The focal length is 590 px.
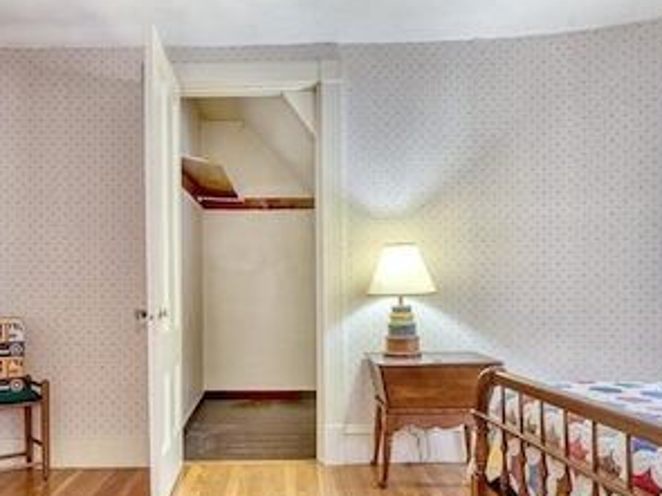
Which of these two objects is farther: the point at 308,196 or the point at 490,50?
the point at 308,196

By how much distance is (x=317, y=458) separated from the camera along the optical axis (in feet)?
10.9

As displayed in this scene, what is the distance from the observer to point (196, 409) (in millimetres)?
4760

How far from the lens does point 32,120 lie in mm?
3172

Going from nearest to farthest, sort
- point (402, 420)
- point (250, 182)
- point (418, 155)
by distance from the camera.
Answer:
point (402, 420), point (418, 155), point (250, 182)

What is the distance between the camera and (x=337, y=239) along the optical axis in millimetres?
3348

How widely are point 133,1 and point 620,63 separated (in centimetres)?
254

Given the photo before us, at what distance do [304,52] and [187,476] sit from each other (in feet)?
7.87

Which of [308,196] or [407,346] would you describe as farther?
[308,196]

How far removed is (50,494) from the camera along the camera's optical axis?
2.65 meters

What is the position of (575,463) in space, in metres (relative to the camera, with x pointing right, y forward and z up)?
(0.59, 1.52, -0.54)

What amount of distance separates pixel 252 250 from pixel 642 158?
10.4ft

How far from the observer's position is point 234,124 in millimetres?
5346

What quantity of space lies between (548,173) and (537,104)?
0.39 metres

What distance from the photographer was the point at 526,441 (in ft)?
5.84

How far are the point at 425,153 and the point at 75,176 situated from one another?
1.95 metres

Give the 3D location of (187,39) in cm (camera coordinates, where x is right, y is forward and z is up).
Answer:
(-81, 327, 114)

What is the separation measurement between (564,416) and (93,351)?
2.46 meters

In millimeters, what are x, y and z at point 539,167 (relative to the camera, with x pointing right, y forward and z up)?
(1111, 3443, 426)

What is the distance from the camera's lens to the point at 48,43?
127 inches

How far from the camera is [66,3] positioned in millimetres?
2857

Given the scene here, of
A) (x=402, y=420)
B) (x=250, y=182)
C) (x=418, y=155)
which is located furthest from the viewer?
(x=250, y=182)
